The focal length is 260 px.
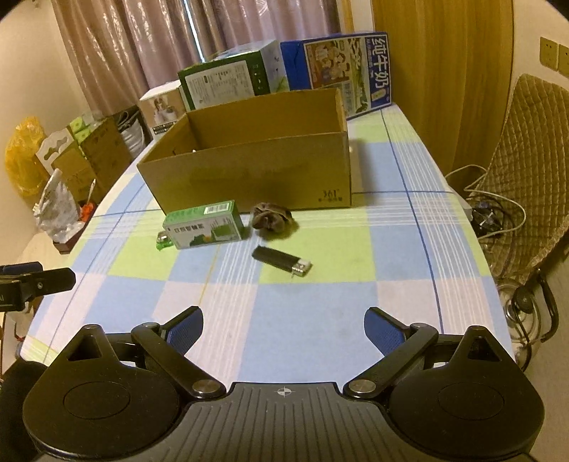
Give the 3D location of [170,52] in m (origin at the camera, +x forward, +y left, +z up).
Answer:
(1.213, 0.704, 1.200)

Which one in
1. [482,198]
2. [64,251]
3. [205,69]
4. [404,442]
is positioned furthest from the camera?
[64,251]

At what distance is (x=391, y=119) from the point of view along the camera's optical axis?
1.936ft

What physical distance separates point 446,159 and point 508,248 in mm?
391

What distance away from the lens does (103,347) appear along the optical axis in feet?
0.206

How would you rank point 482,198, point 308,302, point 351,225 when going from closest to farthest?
point 308,302 < point 351,225 < point 482,198

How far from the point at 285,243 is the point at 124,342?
1.031 ft

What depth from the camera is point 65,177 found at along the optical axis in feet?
3.300

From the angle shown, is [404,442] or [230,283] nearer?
[404,442]

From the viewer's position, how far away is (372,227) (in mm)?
371

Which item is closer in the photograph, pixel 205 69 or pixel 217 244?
pixel 217 244

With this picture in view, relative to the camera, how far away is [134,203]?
54.6cm

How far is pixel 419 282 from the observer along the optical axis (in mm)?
295

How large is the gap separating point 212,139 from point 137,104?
1.393 m

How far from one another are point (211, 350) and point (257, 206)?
20.6cm

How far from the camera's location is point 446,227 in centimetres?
34.2

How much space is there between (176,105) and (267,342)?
0.605m

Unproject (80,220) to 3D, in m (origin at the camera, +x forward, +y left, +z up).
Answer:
(1.004, 0.987, 0.123)

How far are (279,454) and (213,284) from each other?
33.0 centimetres

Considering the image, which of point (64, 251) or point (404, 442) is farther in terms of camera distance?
point (64, 251)

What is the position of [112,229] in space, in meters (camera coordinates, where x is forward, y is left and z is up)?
(0.497, 0.377, 0.036)

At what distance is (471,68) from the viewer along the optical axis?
21.07 inches

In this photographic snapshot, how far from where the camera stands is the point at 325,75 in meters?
0.504
